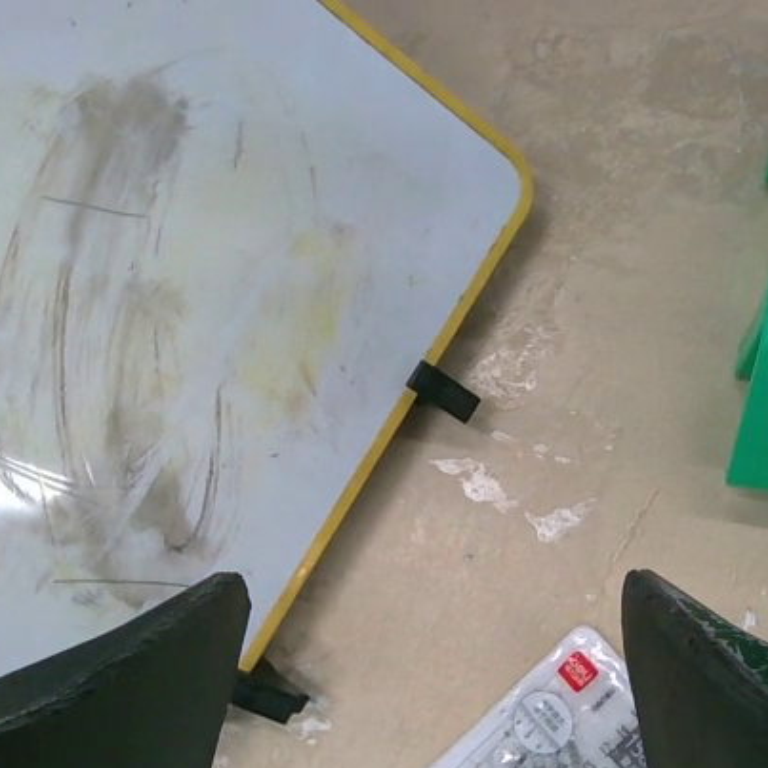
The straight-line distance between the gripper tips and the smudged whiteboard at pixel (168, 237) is 20.1 centimeters.
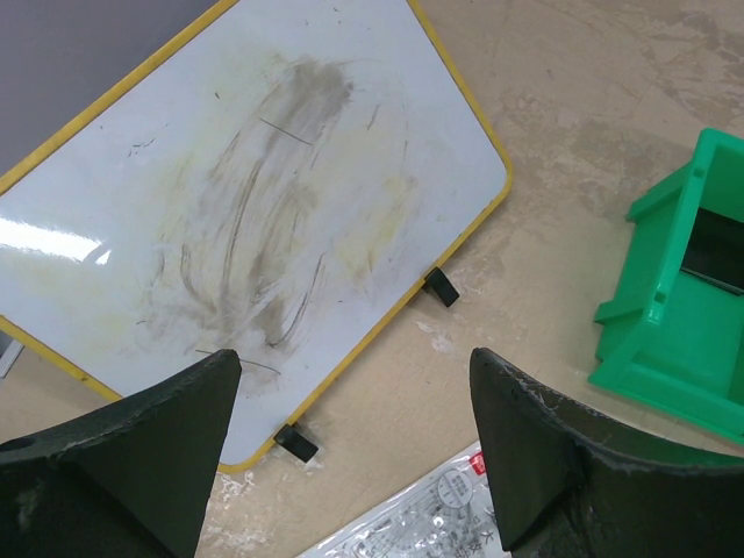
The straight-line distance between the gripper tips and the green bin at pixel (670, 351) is 30.4 centimeters.
